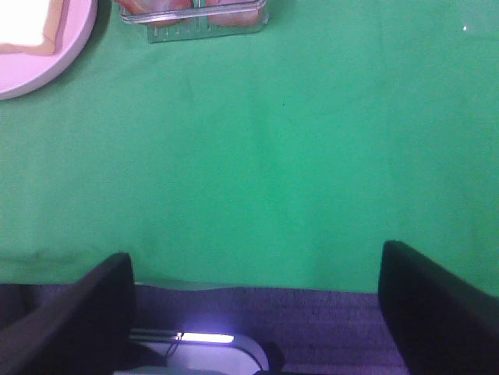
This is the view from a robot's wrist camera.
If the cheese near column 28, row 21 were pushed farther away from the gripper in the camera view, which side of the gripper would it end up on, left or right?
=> Left.
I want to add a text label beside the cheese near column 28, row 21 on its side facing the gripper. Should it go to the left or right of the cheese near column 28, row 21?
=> Right.
